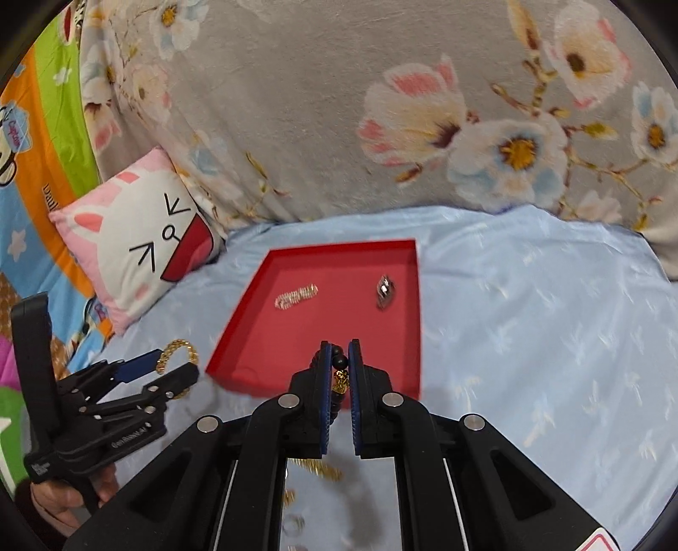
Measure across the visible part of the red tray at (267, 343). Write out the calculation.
Actual size ≈ 25.3 cm
Edge pixels: (231, 318), (420, 319)
Apparent size = √((420 − 231)² + (319 − 318)²) = 189 px
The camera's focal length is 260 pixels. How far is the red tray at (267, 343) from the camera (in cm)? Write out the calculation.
Depth = focal length × actual size ÷ apparent size = 260 × 25.3 ÷ 189 = 34.8 cm
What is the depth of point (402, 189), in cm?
44.5
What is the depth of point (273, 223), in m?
0.584
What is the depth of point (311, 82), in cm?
31.3
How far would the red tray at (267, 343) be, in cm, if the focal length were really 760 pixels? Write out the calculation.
Depth = focal length × actual size ÷ apparent size = 760 × 25.3 ÷ 189 = 101.7 cm
